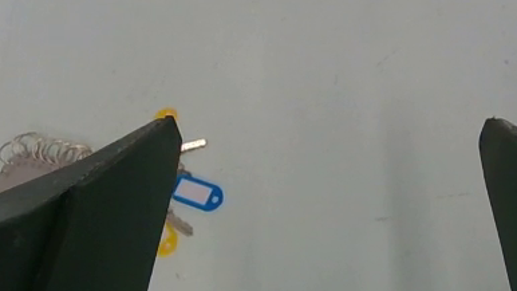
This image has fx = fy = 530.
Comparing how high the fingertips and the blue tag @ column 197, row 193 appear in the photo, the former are higher.
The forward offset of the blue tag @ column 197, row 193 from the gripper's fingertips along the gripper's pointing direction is 111 mm.
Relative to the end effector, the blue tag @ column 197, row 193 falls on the left.
